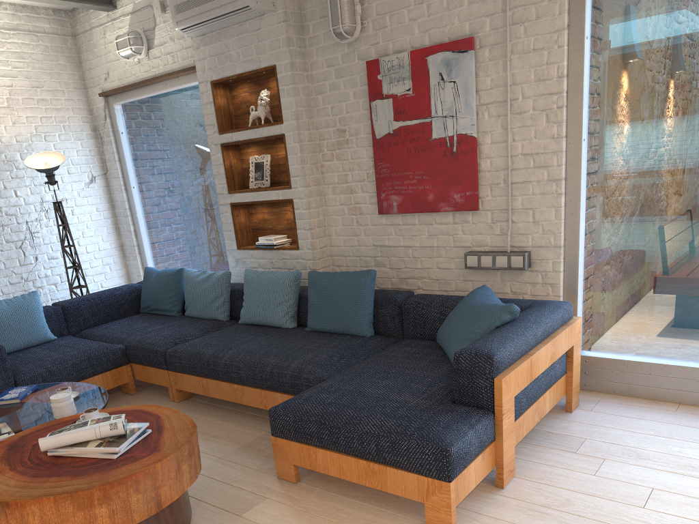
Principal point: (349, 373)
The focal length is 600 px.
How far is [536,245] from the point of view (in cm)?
353

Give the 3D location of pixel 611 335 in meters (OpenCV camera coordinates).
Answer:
(1.56, -0.22, 3.53)

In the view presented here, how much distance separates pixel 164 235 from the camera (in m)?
5.82

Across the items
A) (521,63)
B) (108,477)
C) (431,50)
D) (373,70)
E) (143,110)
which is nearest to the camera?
(108,477)

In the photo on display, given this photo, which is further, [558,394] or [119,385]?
[119,385]

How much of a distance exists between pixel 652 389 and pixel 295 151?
279 cm

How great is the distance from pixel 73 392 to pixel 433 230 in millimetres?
2414

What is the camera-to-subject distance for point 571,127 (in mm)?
3245

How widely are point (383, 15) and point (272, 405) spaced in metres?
2.48

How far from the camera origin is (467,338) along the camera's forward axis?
301 cm

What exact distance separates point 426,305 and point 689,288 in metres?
1.42

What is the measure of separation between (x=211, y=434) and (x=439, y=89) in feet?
8.15

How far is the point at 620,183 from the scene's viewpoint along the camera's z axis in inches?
128

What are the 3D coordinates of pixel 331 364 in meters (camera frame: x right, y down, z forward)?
(-0.10, -0.05, 3.37)

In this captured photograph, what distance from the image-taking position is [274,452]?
2964mm

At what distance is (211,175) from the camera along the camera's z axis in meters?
5.15

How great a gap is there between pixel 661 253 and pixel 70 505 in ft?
10.2

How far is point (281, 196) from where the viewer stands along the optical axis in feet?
14.4

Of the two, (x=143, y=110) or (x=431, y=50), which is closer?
(x=431, y=50)

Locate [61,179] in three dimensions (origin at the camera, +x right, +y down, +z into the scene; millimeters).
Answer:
(-2701, -1814, 5587)

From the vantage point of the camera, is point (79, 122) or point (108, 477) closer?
point (108, 477)

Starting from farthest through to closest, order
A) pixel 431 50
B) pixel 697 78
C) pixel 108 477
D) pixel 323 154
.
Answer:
pixel 323 154, pixel 431 50, pixel 697 78, pixel 108 477

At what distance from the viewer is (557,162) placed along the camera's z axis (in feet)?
10.9
